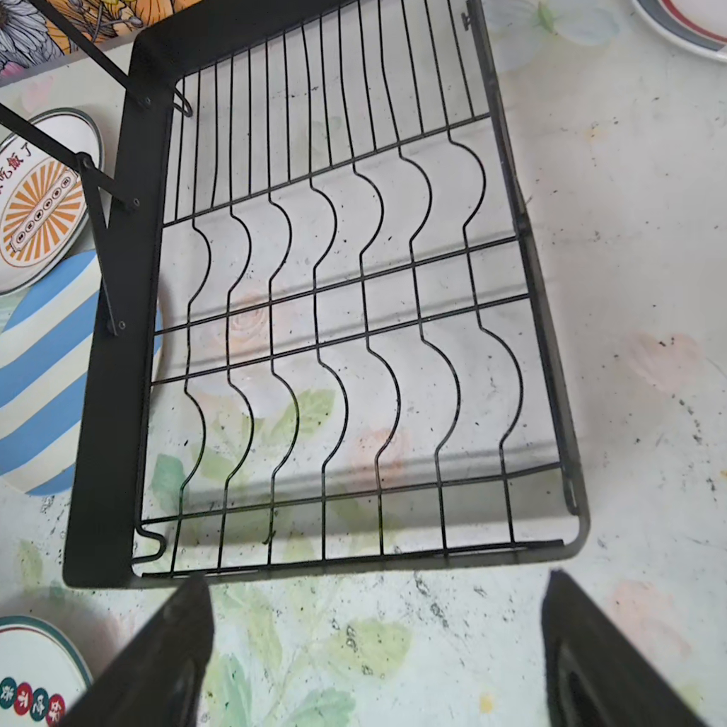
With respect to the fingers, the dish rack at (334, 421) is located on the left.
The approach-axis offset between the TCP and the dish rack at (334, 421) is 0.190 meters.
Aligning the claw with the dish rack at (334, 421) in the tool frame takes 0.023 meters to the left and 0.104 meters down.
